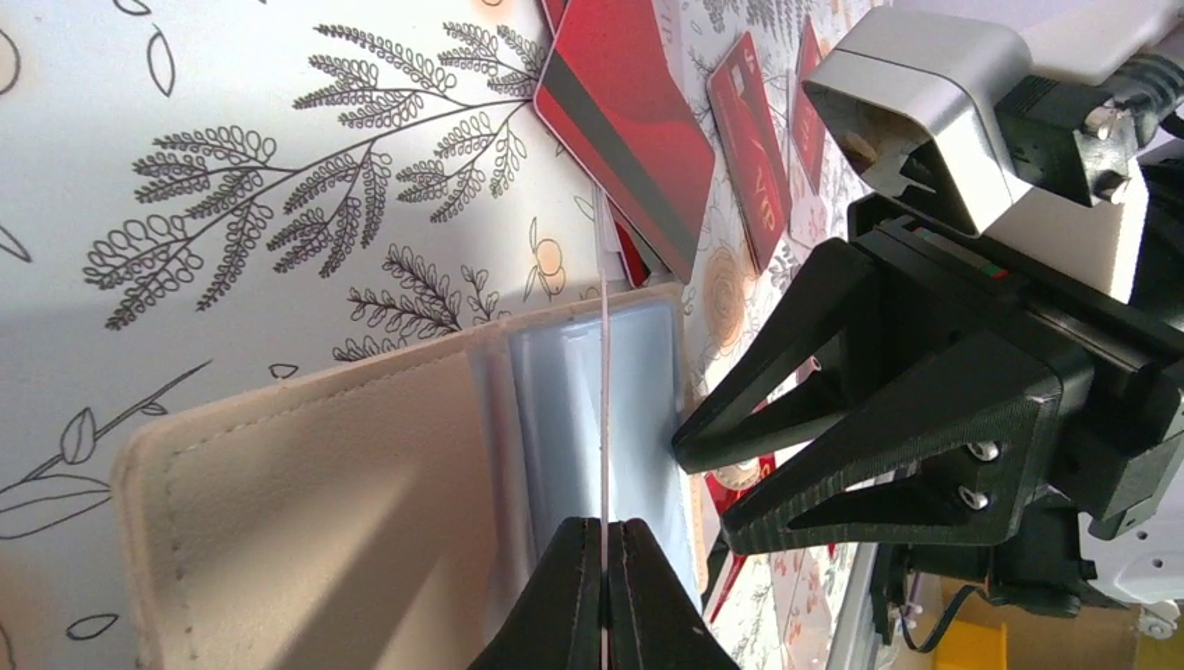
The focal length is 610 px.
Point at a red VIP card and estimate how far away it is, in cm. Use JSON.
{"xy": [733, 83], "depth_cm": 23.6}
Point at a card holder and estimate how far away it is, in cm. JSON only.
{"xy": [338, 503], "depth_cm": 8.9}
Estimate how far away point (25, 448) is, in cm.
6.7
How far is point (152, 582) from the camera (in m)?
0.071
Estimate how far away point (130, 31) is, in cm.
7.5
